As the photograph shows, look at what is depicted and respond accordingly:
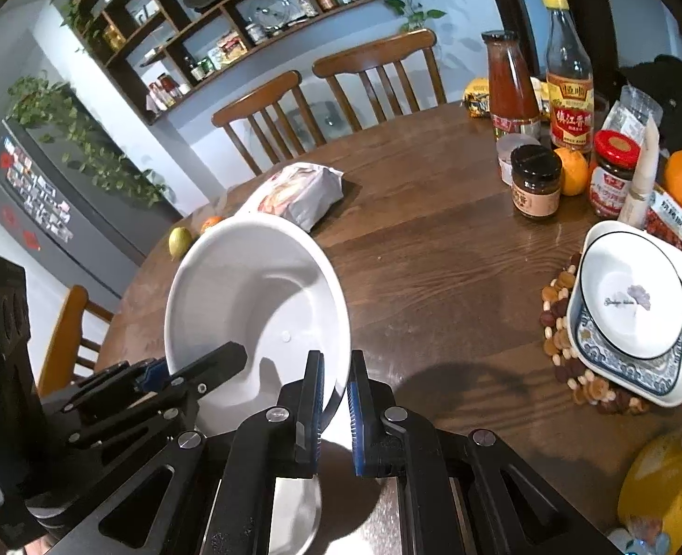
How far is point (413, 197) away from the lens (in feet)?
1.238

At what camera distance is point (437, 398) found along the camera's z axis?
0.719 feet

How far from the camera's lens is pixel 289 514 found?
193mm

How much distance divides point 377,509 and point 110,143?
5.765ft

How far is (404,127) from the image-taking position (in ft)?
1.686

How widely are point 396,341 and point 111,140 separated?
1.684 m

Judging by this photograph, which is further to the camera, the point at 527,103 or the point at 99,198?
the point at 99,198

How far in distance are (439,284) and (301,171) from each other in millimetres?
309

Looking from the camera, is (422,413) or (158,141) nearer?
(422,413)

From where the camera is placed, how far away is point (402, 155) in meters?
0.452

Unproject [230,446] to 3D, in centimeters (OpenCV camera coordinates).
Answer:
(-2.8, 4.3, 6.1)

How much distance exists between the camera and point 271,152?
1.202m

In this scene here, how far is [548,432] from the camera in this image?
15.9 cm

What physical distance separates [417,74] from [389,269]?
125.6 centimetres

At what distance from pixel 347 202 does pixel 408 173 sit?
105mm

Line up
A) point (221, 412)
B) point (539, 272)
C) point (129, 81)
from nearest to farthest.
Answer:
1. point (221, 412)
2. point (539, 272)
3. point (129, 81)

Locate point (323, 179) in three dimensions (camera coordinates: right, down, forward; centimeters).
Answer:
(-2.5, -14.1, 39.6)

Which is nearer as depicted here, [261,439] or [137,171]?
[261,439]

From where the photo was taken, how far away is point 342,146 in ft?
1.835

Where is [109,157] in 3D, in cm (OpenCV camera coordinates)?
(-117.8, -63.0, 102.5)

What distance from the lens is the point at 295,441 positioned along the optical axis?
0.070 meters

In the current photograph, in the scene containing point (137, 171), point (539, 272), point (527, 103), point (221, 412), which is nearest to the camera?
point (221, 412)

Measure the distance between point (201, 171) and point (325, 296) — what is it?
161.7 cm
